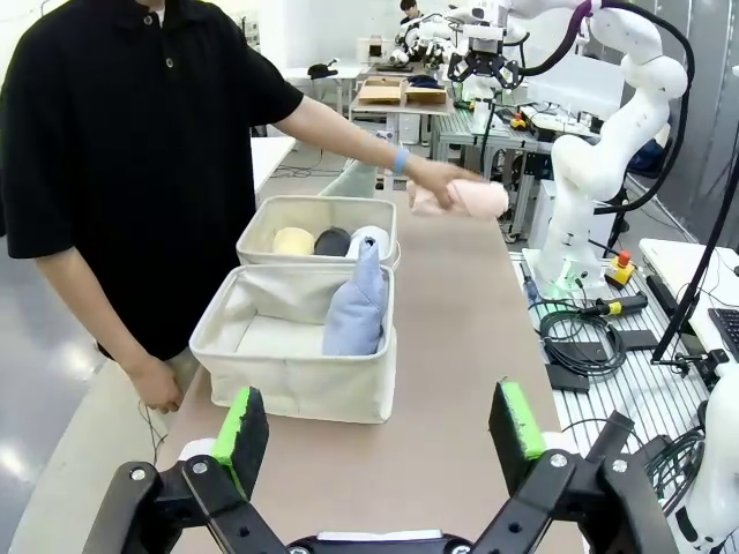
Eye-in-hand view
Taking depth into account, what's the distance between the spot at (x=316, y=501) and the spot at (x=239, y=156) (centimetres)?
Taking depth into account, the spot at (x=316, y=501) and the spot at (x=239, y=156) are 61.3 centimetres apart.
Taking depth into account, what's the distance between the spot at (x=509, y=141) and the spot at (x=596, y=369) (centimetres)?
Taking depth into account, the spot at (x=509, y=141) and the spot at (x=596, y=369) are 163.9 centimetres apart.
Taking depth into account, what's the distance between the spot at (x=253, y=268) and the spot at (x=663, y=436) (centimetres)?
Taking depth into account, the spot at (x=253, y=268) and the spot at (x=663, y=436) are 85.2 centimetres apart.
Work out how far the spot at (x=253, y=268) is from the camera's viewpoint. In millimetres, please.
From the viewpoint of this photo, the spot at (x=253, y=268) is 705 millimetres away.
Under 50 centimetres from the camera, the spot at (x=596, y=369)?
No
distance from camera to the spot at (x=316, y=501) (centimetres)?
The camera is separated from the spot at (x=316, y=501) by 49.0 centimetres.
